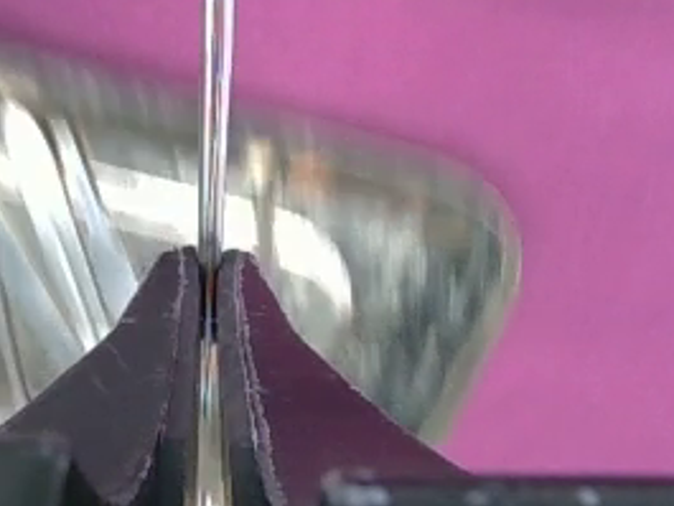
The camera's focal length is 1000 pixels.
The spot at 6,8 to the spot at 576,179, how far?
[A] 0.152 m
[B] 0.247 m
A
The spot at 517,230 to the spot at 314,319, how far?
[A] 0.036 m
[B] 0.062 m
B
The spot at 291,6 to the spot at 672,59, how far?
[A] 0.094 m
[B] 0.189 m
A
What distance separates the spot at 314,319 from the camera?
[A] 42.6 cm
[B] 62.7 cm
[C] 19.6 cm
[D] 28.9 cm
D
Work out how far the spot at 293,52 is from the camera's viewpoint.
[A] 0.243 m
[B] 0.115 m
A
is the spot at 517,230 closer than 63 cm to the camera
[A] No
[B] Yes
B
